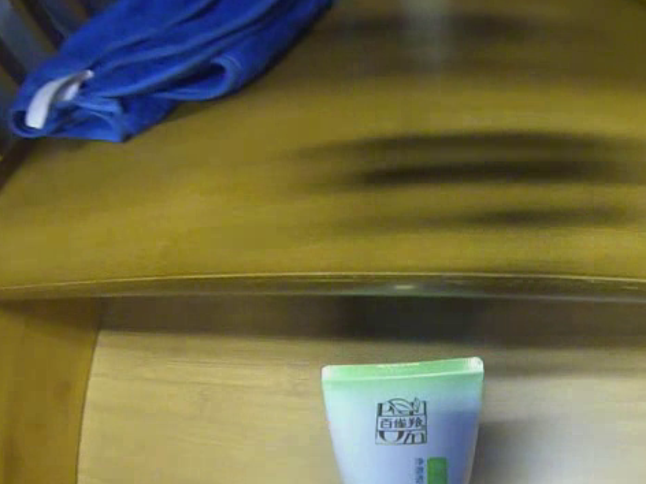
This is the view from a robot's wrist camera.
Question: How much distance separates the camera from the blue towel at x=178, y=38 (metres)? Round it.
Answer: 0.18

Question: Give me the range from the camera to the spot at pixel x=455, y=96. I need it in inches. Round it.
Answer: 6

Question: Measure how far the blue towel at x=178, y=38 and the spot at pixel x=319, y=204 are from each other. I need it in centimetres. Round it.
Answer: 12

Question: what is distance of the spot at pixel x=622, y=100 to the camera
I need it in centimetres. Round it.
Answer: 14

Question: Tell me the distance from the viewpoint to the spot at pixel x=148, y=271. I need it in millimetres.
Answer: 153

